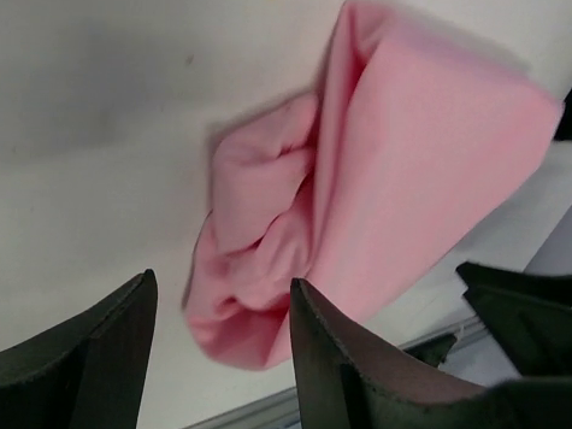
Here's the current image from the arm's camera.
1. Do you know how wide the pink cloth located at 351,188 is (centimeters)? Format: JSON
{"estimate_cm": 22.4}
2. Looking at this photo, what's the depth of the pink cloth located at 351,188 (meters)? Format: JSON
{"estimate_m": 0.236}
